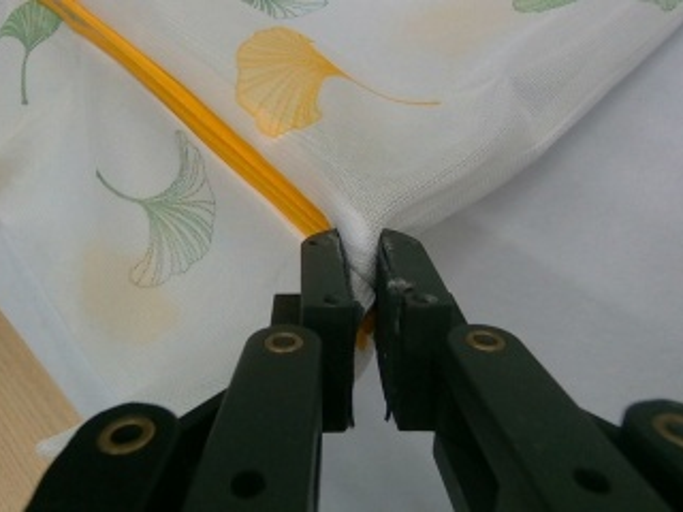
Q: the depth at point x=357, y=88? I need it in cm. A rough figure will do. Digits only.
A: 17
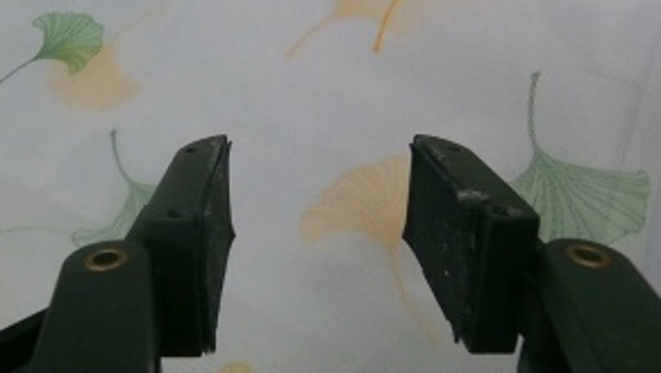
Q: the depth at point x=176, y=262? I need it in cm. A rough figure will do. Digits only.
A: 7
